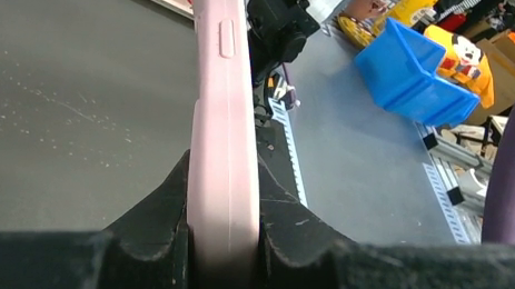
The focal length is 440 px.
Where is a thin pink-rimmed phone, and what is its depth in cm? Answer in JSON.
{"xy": [221, 191], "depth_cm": 7.8}
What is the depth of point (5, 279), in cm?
3.3
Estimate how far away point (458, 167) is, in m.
0.90
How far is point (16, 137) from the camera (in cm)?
38.0
